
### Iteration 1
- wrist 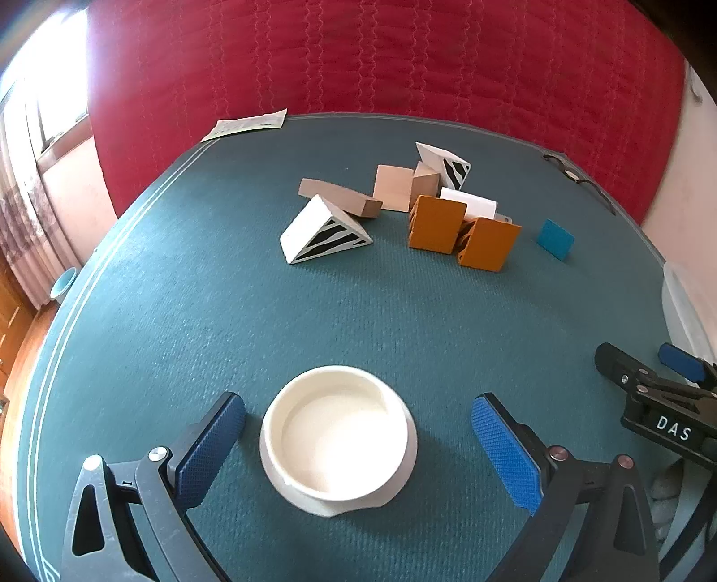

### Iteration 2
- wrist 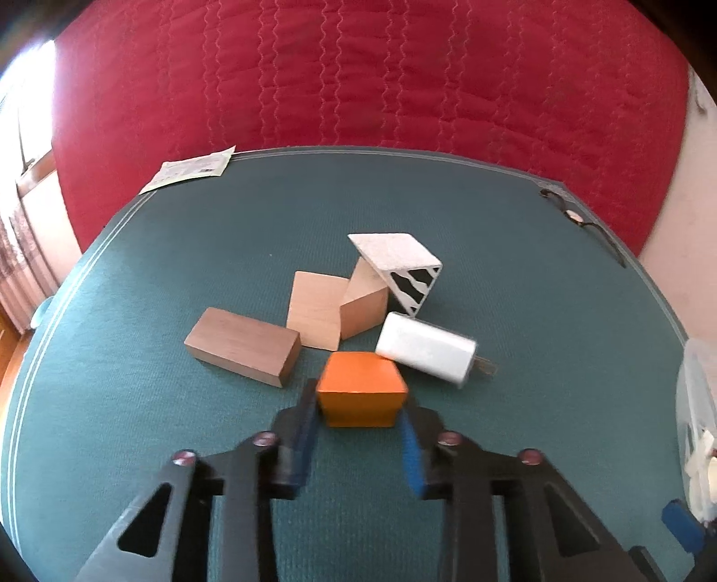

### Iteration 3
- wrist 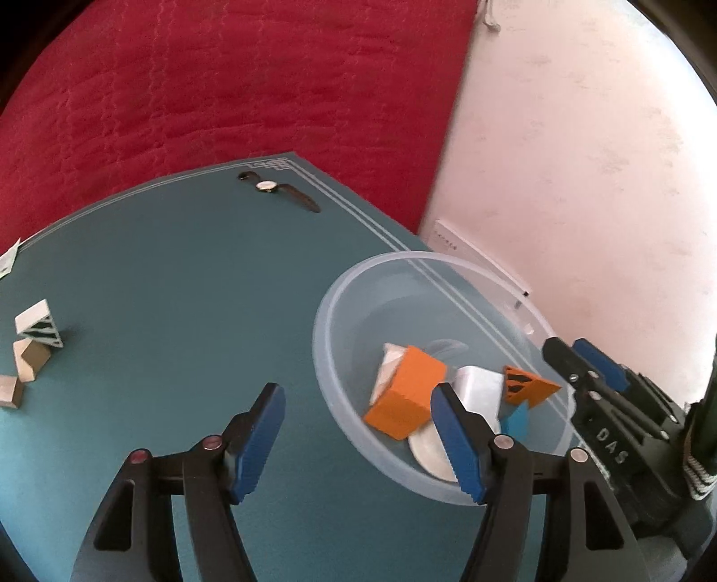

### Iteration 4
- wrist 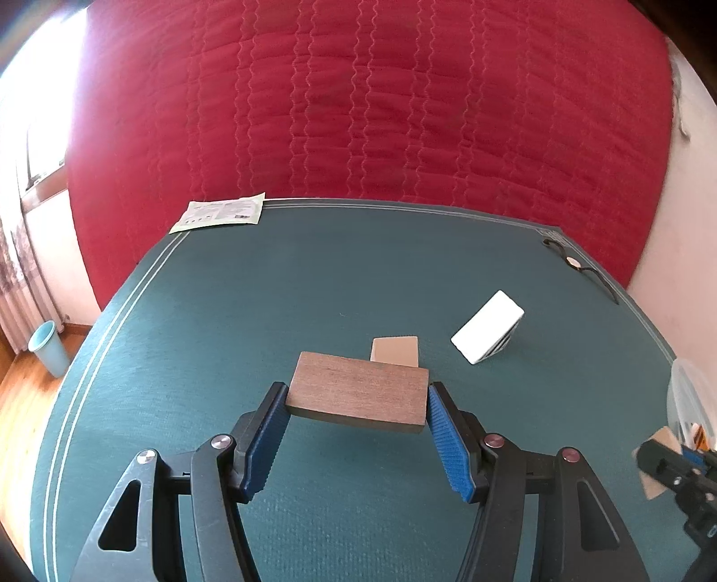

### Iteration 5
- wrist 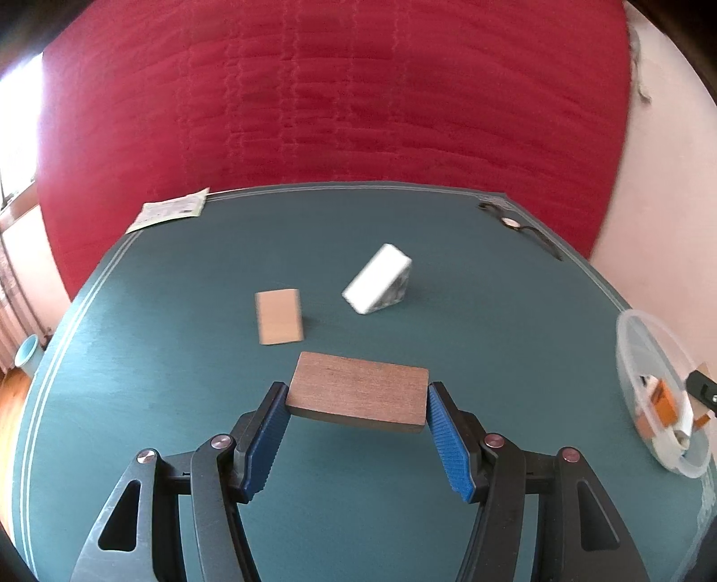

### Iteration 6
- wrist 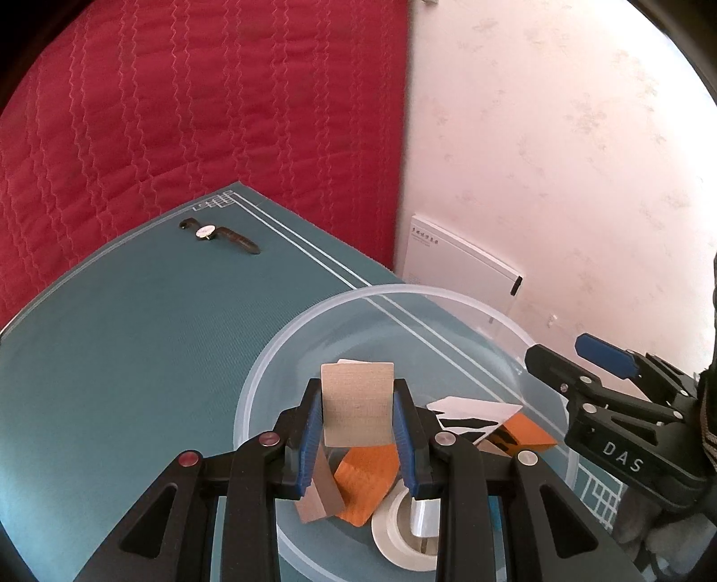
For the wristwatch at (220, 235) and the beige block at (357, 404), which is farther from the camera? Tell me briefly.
The wristwatch is the farther one.
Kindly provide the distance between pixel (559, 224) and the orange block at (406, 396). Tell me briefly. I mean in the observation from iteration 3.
Straight line: 27.7 in.
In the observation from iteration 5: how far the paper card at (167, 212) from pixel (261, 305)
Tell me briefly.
They're about 13.3 in apart.
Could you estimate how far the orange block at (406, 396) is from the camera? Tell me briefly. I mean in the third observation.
5.8 in, roughly.
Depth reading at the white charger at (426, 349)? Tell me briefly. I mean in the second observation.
The depth is 4.6 in.
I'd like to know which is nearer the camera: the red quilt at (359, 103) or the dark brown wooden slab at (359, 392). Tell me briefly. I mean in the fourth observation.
I'd say the dark brown wooden slab.
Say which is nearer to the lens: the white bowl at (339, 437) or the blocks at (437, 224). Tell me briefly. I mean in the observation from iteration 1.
The white bowl.
